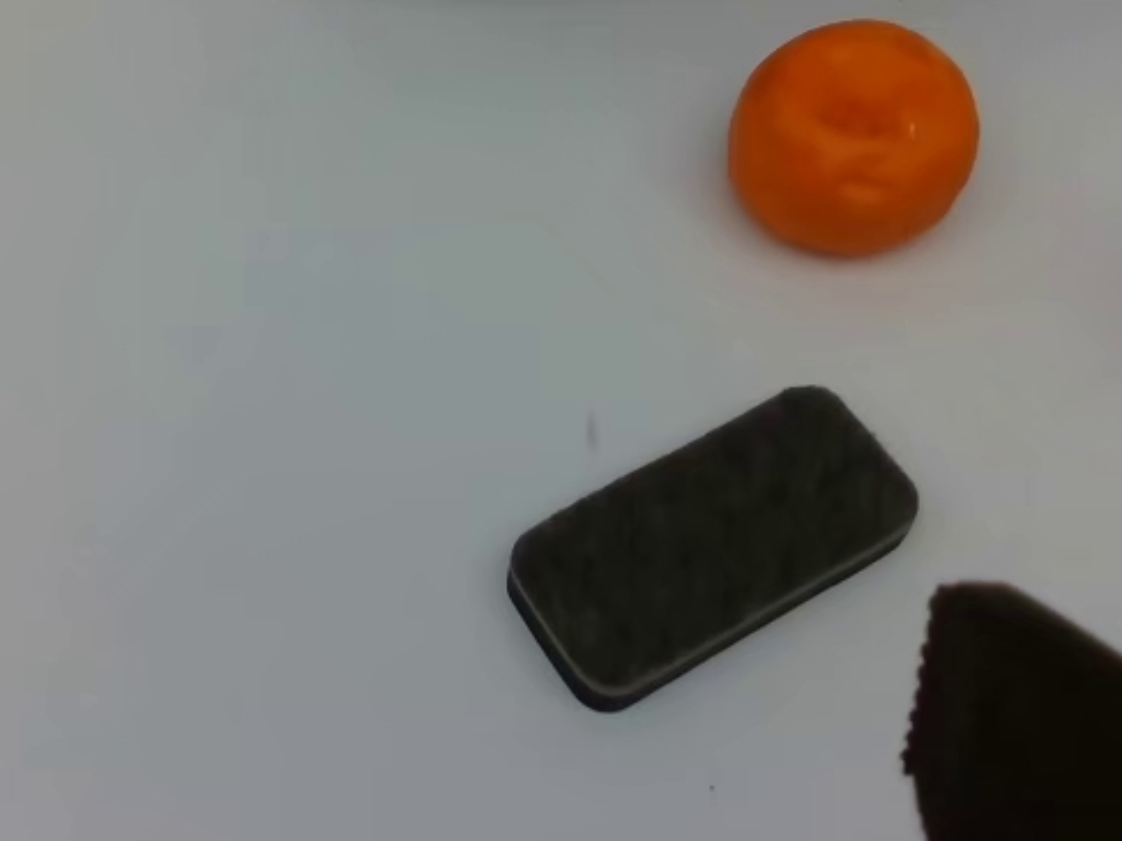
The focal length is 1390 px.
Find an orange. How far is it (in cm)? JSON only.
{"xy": [855, 127], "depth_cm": 42.2}
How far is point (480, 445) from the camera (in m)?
0.41
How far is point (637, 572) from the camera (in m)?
0.37
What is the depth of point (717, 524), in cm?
38.2
